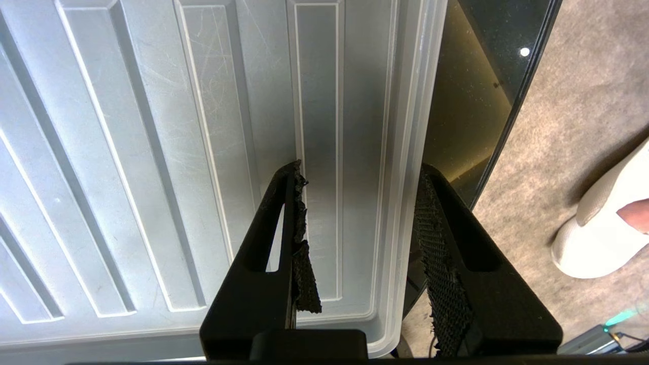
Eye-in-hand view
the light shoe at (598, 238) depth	614 mm
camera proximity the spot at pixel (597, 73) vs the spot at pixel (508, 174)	the spot at pixel (597, 73)
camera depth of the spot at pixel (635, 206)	573 mm
